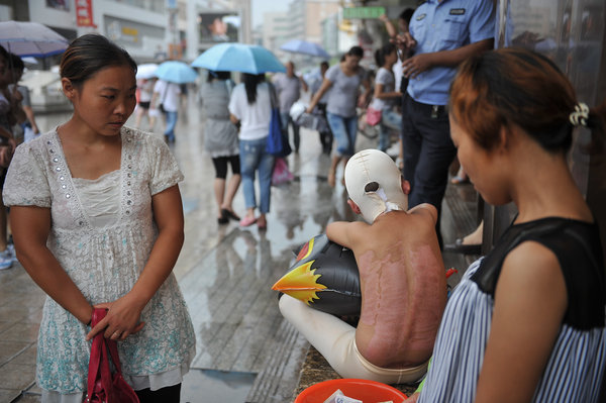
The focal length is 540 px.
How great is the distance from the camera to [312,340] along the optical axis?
7.97 ft

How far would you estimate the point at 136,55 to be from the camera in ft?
161

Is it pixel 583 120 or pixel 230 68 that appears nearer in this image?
pixel 583 120

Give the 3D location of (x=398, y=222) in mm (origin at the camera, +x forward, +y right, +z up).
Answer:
(2109, 370, -82)

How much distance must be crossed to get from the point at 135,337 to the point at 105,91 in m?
0.92

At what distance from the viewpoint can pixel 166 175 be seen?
6.86ft

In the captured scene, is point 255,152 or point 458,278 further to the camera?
point 255,152

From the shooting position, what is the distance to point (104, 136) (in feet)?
6.68

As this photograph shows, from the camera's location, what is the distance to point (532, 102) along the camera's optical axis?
115 centimetres

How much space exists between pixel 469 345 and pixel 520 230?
316 mm

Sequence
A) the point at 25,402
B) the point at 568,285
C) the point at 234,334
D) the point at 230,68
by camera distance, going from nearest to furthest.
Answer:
the point at 568,285, the point at 25,402, the point at 234,334, the point at 230,68

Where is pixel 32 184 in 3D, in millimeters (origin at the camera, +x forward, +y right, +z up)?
(1877, -932, 59)

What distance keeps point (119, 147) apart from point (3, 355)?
2.36 metres

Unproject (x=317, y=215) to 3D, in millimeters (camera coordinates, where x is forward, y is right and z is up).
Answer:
(7332, 197, -191)

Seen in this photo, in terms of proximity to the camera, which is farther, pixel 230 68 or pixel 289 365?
pixel 230 68

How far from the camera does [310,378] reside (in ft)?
7.68

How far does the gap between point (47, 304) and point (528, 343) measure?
1660mm

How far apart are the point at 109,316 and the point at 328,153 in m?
11.1

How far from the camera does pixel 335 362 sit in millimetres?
2248

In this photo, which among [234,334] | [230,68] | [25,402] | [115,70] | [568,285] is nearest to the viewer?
[568,285]

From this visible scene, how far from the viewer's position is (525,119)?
115cm

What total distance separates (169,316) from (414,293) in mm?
950

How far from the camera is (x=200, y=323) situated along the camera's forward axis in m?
4.22
